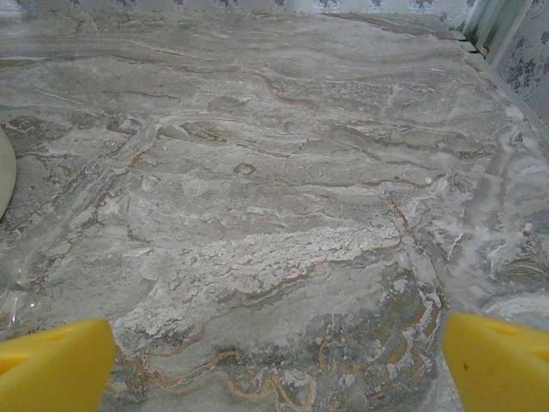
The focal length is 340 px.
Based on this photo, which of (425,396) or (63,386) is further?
(425,396)

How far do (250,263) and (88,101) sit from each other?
202 mm

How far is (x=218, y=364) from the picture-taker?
14.8cm

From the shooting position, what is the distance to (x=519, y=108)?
284 millimetres

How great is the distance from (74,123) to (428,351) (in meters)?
0.28

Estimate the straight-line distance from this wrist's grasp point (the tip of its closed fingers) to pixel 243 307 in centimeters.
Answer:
7.5

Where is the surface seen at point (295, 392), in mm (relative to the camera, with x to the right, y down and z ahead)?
(8, 80, 142)

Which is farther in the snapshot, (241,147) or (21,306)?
(241,147)

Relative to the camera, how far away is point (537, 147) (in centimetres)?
25.2

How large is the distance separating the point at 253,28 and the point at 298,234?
0.27m

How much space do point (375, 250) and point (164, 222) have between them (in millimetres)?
123

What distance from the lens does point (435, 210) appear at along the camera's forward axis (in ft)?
0.68

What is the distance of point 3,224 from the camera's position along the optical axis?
0.630 feet

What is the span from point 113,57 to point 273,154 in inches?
7.93

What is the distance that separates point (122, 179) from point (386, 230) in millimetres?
169

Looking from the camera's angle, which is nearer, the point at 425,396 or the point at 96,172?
the point at 425,396

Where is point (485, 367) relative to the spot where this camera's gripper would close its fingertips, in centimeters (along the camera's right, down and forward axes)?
(4.8, 0.2, -1.6)

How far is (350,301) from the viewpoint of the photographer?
169 millimetres

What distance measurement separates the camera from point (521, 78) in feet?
1.21

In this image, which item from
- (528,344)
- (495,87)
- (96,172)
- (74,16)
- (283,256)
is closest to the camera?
(528,344)

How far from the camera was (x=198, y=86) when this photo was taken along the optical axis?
0.29m

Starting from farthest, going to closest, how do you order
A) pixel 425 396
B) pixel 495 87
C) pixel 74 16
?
pixel 74 16
pixel 495 87
pixel 425 396

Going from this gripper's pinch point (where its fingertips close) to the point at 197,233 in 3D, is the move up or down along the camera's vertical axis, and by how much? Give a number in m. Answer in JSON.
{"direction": "up", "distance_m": 0.020}

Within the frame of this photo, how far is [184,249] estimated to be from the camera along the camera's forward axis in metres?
0.18

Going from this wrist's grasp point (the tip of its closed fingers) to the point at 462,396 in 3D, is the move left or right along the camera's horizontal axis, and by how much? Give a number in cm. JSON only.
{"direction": "right", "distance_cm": 4.8}

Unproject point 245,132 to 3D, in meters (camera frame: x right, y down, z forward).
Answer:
(-0.022, -0.055, 0.252)

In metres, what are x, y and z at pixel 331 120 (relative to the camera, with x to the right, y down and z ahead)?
(0.044, -0.068, 0.264)
